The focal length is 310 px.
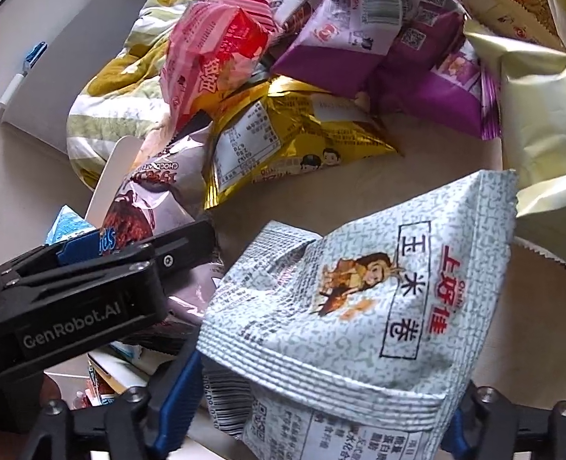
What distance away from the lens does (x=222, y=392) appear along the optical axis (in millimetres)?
102

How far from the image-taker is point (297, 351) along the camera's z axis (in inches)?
3.20

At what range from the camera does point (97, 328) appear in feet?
0.289

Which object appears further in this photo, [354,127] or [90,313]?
[354,127]

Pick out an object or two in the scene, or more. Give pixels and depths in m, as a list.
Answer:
- grey-patterned corn-roll packet (358, 322): 0.073 m

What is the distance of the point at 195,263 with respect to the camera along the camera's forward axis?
15.4 centimetres

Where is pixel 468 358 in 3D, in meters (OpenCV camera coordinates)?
(0.046, 0.032, 0.061)

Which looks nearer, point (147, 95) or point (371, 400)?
point (371, 400)

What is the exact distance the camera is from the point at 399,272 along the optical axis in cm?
7.3

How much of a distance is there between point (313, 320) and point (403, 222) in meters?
0.038

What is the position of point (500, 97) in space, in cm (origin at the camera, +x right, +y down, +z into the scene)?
(7.9, -5.2, 8.4)

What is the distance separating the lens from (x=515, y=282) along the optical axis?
0.107 metres

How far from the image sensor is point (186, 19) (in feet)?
0.537

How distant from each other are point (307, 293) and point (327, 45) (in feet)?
0.360

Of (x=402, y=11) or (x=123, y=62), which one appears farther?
(x=123, y=62)

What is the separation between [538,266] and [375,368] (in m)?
0.102

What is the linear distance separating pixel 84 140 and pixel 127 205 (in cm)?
87.9

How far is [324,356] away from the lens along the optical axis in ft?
0.251
